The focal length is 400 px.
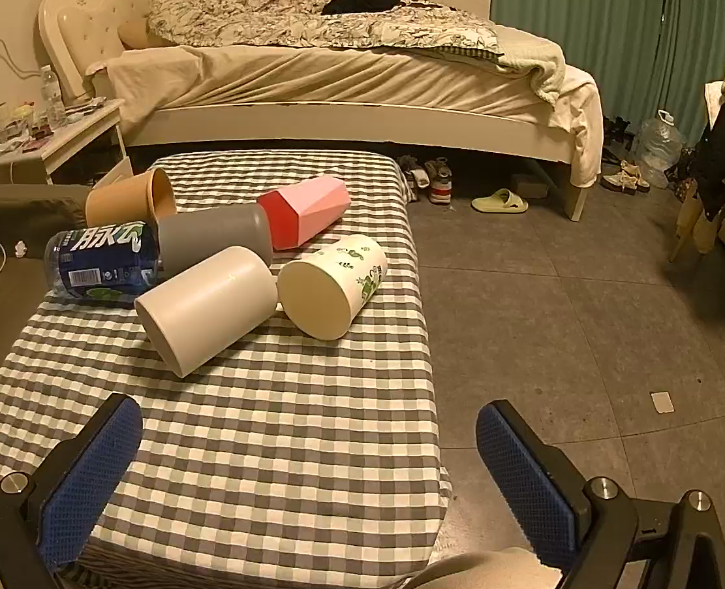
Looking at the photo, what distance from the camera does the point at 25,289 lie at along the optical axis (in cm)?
62.0

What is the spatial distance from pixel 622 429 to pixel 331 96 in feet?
4.35

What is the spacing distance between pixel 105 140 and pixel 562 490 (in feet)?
5.21

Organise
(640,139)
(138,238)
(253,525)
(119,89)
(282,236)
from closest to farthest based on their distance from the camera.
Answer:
(253,525), (138,238), (282,236), (119,89), (640,139)

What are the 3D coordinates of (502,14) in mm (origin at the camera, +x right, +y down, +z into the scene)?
(1058, -1933, 2206)

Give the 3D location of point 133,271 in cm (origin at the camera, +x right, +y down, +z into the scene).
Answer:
(-20.8, -2.0, 32.4)

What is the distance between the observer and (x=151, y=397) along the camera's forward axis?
276 millimetres

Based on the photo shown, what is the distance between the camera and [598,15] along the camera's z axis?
2106 millimetres

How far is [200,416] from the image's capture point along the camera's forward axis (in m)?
0.27

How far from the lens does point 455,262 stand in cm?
126.8

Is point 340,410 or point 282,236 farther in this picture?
point 282,236

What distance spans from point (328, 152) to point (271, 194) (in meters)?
0.26

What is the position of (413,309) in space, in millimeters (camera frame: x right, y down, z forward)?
(47, 14, 368)

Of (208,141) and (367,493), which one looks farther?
(208,141)

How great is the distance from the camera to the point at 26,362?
10.88 inches

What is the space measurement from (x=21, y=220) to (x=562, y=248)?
168.5 cm

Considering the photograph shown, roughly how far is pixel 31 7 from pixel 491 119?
176.3 cm

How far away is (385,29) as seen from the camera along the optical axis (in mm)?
1142

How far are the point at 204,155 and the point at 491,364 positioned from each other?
80.4cm

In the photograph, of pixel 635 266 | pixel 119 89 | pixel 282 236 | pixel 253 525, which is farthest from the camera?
pixel 635 266

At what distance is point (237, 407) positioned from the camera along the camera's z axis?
0.924ft

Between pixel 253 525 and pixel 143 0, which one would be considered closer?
pixel 253 525

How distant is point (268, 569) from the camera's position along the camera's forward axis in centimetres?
19.7
